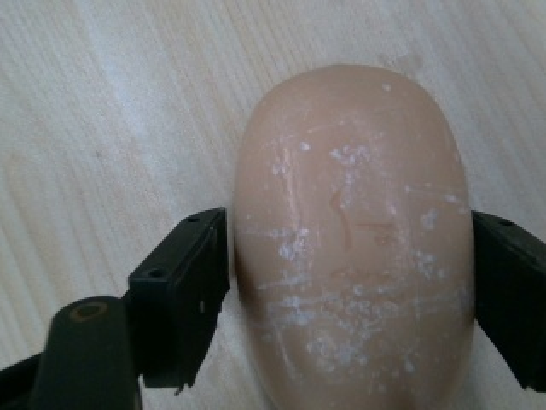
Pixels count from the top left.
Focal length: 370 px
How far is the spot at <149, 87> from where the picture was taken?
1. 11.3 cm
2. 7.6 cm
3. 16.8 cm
1
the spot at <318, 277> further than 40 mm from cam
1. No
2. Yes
2
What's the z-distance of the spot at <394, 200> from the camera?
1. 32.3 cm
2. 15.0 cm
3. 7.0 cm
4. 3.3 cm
3
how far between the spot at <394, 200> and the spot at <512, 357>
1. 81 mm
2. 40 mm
2
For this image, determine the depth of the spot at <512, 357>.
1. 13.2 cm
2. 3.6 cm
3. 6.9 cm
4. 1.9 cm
3
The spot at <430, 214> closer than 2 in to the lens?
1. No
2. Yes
1
